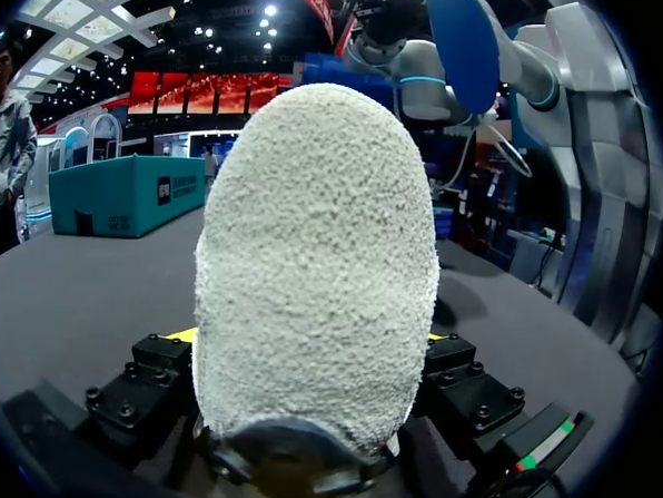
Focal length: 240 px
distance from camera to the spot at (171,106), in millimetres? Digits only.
3711

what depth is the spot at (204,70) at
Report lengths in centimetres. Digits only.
367.2

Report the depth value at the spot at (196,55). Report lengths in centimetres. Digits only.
338.4

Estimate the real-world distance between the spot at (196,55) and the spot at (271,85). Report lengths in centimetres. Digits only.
213.8

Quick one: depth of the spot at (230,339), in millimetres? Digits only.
47

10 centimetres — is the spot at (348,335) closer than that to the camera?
Yes

